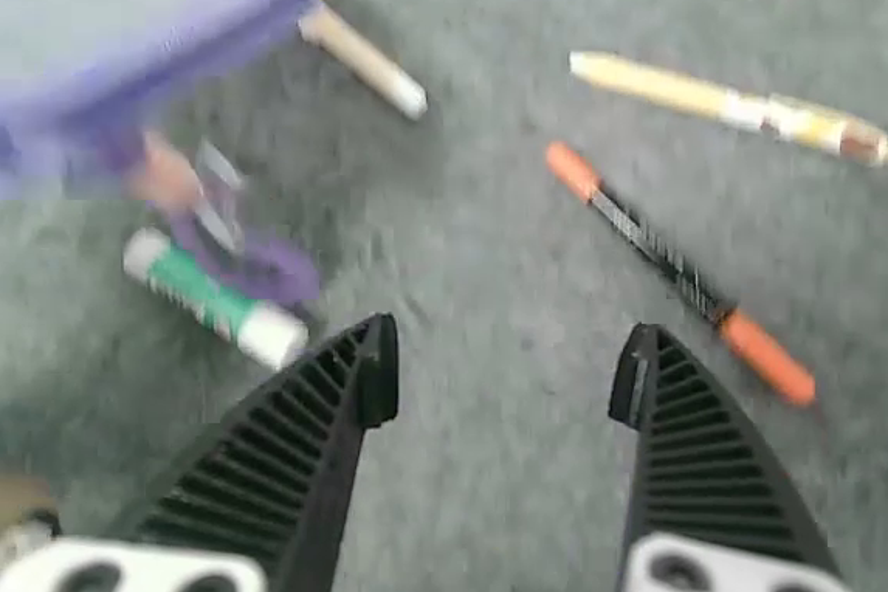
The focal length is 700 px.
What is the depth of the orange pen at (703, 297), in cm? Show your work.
Physical size: about 13.8 cm
Edges: (547, 150), (812, 400)
Size in the image = sqrt((812 - 547)^2 + (400 - 150)^2) = 364 px
Depth = focal length * physical size / size in the image = 700 * 13.8 / 364 = 26.5 cm
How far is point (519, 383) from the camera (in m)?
0.277
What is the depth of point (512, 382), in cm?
27.8
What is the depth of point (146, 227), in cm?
30.3
